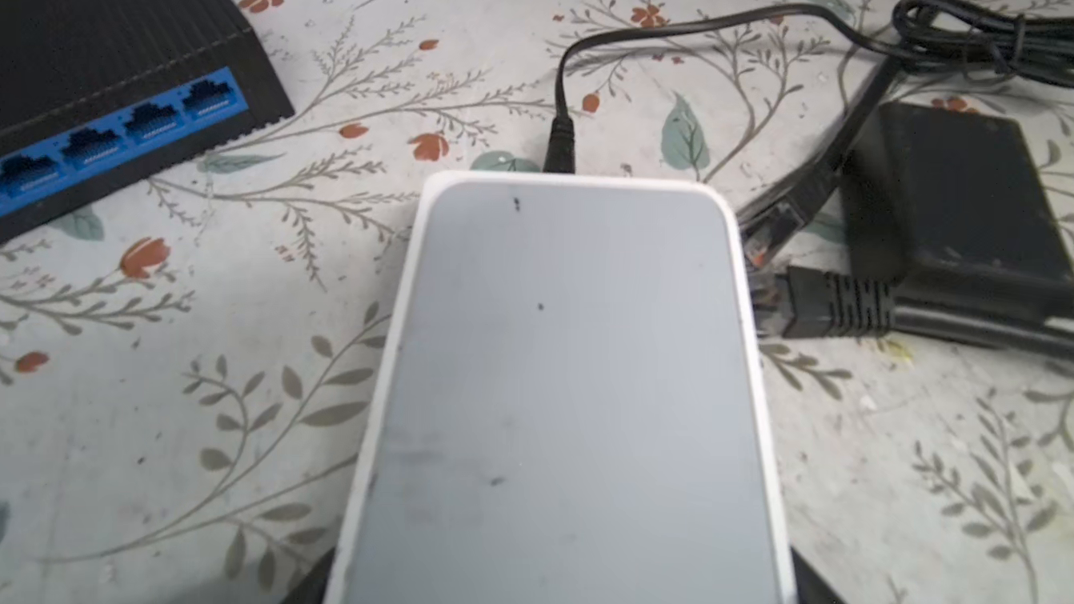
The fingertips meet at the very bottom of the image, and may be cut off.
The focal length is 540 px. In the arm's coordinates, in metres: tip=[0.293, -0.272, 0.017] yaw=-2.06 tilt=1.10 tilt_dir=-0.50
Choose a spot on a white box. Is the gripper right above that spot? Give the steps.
White box: at (563, 414)
Spot straight below the gripper: (554, 583)
Gap right in the image ≈ 0.001 m
Gap up in the image ≈ 0.022 m
Image right, in the arm's axes = (cos(yaw), sin(yaw)) = (cos(-2.06), sin(-2.06)) = (-0.470, -0.883)
Image up, in the arm's axes = (-sin(yaw), cos(yaw)) = (0.883, -0.470)
Move = gap right * image right + gap up * image up = 0.001 * (-0.470, -0.883) + 0.022 * (0.883, -0.470) = (0.019, -0.011) m
Target = tip + move = (0.293, -0.272) + (0.019, -0.011) = (0.312, -0.283) m
Distance to move = sqrt(0.019^2 + (-0.011)^2) = 0.022 m
Lined up (within 0.02 m)? 0.022 >= 0.02, so no
